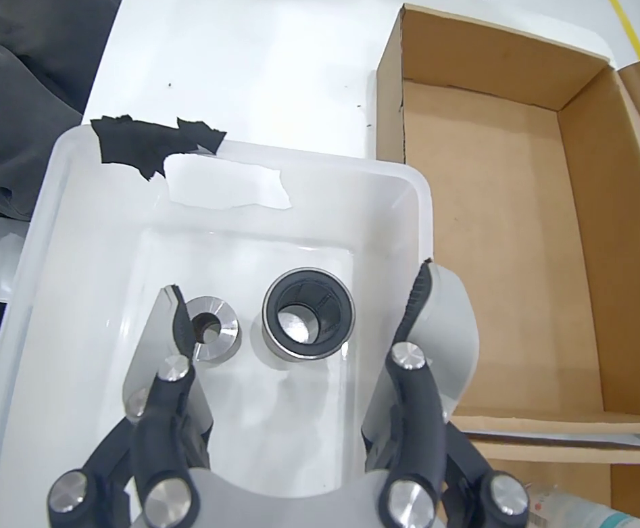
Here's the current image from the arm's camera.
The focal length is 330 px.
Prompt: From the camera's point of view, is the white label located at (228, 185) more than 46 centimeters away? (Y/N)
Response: N

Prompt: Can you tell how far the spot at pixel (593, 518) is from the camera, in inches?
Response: ~6.7 inches

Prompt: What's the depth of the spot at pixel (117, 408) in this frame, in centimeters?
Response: ~20.6 centimeters

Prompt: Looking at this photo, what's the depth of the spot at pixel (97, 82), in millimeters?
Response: ~285 millimeters

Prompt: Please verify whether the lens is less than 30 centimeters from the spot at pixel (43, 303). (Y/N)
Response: Y

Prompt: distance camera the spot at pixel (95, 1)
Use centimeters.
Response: ~44.5 centimeters

